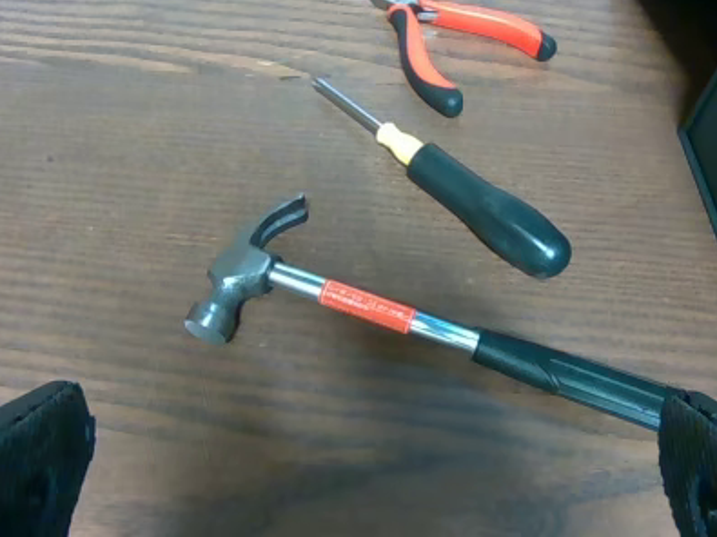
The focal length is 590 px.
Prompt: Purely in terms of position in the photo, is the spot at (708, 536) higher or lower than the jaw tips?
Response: The spot at (708, 536) is lower in the photo.

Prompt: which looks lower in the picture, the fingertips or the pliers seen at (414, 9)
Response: The fingertips are lower in the picture.

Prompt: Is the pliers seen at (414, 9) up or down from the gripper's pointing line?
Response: Move the gripper up.

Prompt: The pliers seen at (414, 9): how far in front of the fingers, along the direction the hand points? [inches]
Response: About 11in along the axis.

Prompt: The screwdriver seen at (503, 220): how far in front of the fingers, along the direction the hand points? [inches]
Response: About 5in along the axis.

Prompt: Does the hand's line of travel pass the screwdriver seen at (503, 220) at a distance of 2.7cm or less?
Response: No.

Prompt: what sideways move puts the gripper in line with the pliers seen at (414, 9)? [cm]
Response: 2cm to the right, more or less.

